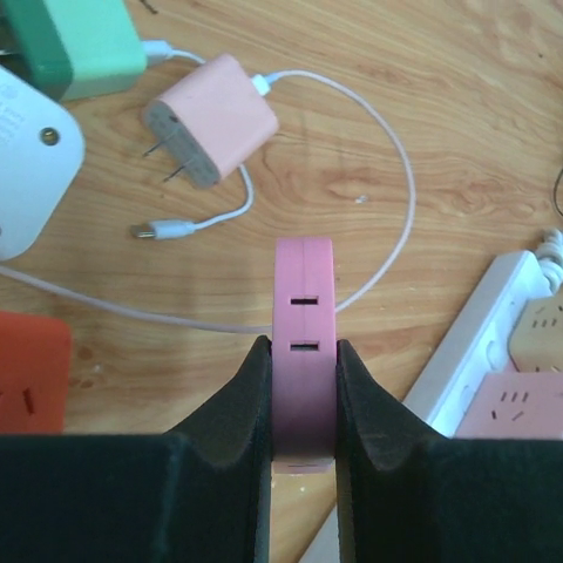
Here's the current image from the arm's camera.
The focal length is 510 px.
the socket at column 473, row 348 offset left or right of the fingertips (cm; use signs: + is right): 9.7
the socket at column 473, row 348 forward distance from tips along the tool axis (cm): 8.8
